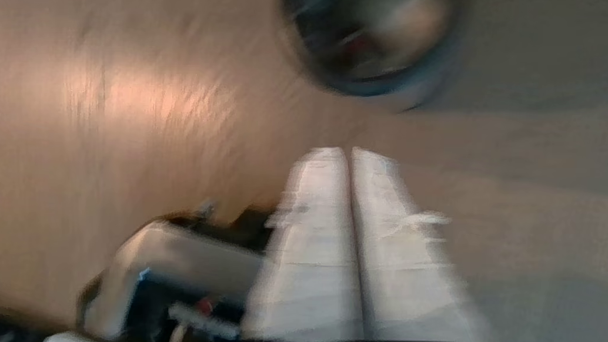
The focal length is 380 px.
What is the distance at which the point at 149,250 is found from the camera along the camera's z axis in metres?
0.656

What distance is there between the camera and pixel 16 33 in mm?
1044

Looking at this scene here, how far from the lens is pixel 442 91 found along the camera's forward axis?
72.2 cm

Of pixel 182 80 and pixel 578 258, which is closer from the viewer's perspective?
pixel 578 258

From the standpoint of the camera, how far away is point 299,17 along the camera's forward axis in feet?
1.538

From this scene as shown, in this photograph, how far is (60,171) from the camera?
1.048 metres

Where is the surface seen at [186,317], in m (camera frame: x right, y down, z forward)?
(-0.203, 0.252, 0.651)

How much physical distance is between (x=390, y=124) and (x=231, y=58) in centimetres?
37.9

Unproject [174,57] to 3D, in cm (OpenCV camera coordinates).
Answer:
(-30.1, -26.3, 90.1)

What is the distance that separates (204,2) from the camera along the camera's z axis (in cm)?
86.3

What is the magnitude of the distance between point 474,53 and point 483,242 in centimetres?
35.9

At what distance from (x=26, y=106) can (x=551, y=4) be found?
1.263 m

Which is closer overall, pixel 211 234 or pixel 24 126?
pixel 211 234

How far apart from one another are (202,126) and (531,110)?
68.3 cm

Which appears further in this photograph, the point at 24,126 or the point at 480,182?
the point at 24,126

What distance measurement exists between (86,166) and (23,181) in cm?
24.0

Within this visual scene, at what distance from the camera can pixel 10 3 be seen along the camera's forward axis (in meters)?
1.041

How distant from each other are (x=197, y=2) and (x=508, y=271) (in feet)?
2.840

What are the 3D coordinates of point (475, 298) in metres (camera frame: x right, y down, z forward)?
(0.343, 0.256, 0.739)

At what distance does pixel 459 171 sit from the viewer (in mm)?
725

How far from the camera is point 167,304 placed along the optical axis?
659 millimetres
